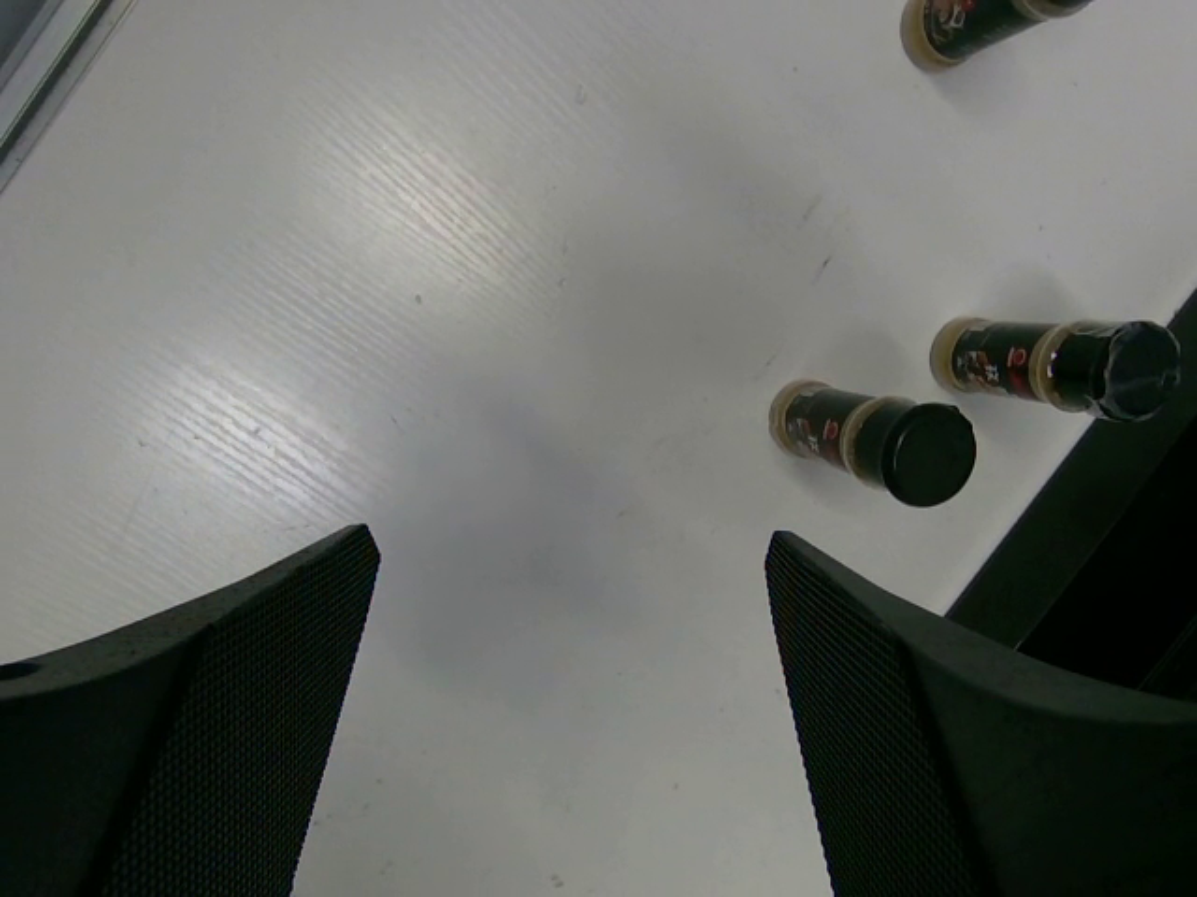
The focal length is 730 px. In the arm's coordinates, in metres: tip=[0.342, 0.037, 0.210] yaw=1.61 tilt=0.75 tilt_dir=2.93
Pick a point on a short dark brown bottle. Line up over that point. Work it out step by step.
Short dark brown bottle: pixel (945, 32)
Spot straight below the gripper: (492, 423)
Error right in the picture ~ 0.200 m
Error up in the picture ~ 0.176 m
Picture right, in the arm's axes = (cos(yaw), sin(yaw)) = (cos(1.61), sin(1.61)) = (-0.039, 0.999)
Picture up, in the arm's axes = (-sin(yaw), cos(yaw)) = (-0.999, -0.039)
Move = error right * picture right + error up * picture up = 0.200 * (-0.039, 0.999) + 0.176 * (-0.999, -0.039) = (-0.184, 0.193) m
Goal = tip + move = (0.342, 0.037) + (-0.184, 0.193) = (0.158, 0.230) m
Length of the move = sqrt((-0.184)**2 + 0.193**2) = 0.267 m
Already lined up (within 0.02 m)? 0.267 >= 0.02, so no
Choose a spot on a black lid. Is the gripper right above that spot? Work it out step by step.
Black lid: pixel (928, 456)
Spot straight below the gripper: (492, 423)
Error right in the picture ~ 0.155 m
Error up in the picture ~ -0.003 m
Picture right, in the arm's axes = (cos(yaw), sin(yaw)) = (cos(1.61), sin(1.61)) = (-0.039, 0.999)
Picture up, in the arm's axes = (-sin(yaw), cos(yaw)) = (-0.999, -0.039)
Move = error right * picture right + error up * picture up = 0.155 * (-0.039, 0.999) + (-0.003) * (-0.999, -0.039) = (-0.003, 0.155) m
Goal = tip + move = (0.342, 0.037) + (-0.003, 0.155) = (0.339, 0.192) m
Length of the move = sqrt((-0.003)**2 + 0.155**2) = 0.155 m
Lined up (within 0.02 m)? 0.155 >= 0.02, so no
